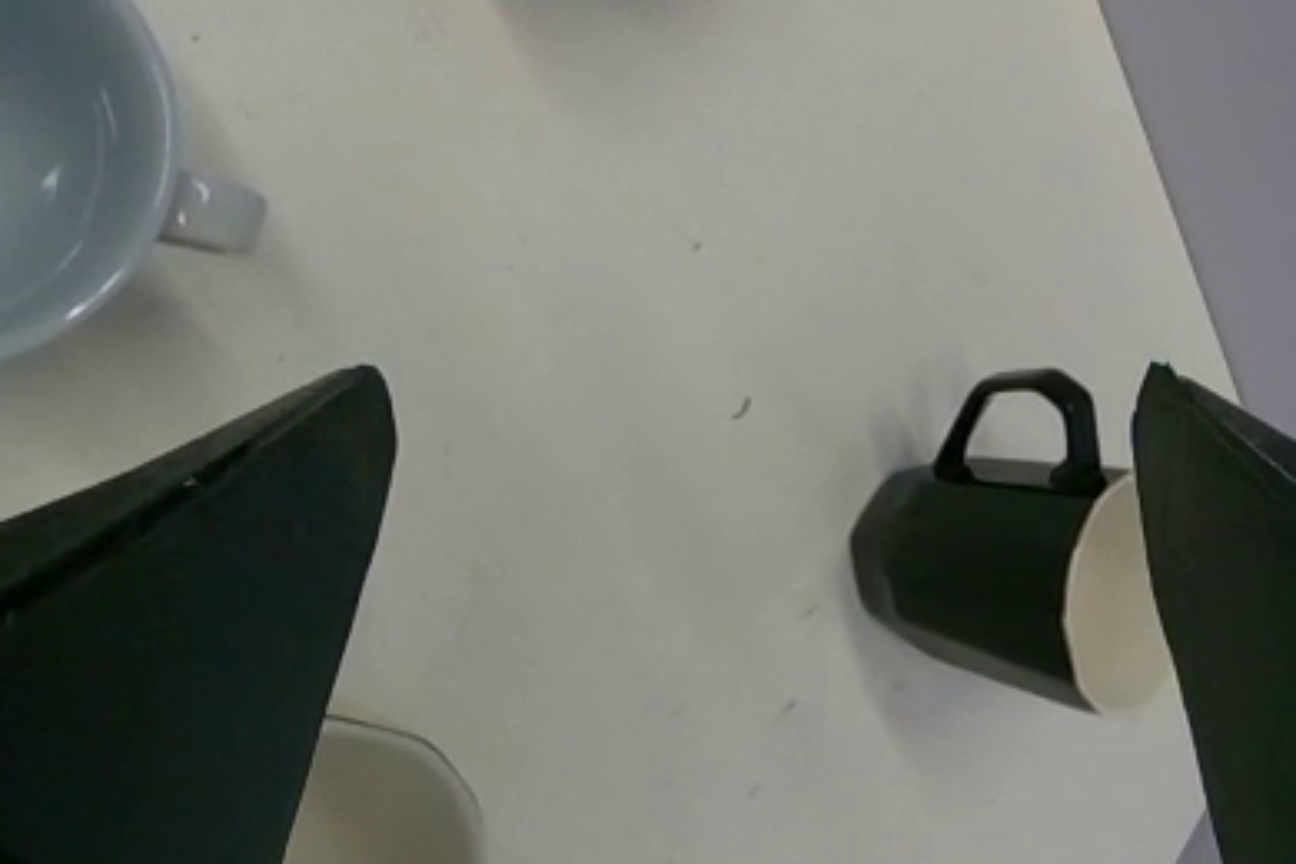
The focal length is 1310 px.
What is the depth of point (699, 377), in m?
0.458
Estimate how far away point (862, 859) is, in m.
0.509
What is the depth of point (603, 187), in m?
0.432
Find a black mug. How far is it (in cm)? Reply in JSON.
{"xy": [1001, 563], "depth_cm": 44.1}
